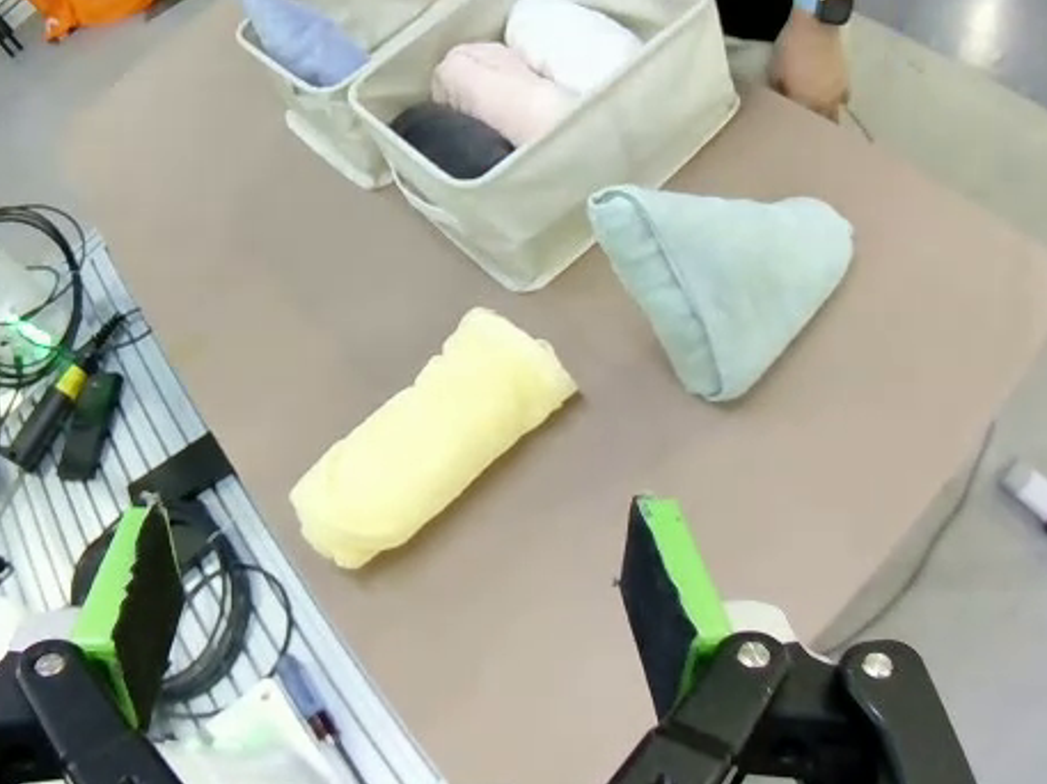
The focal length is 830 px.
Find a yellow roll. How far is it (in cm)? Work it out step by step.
Position in the image: (496, 381)
Opposite edges: (312, 546), (535, 339)
Size in pixels = sqrt((535 - 312)**2 + (546 - 339)**2) = 304 px
True size ~ 22.2 cm
Depth = focal length * true size / size in pixels = 830 * 22.2 / 304 = 60.6 cm
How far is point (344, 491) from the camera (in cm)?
57.9
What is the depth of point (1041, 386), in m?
1.177
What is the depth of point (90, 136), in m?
1.176
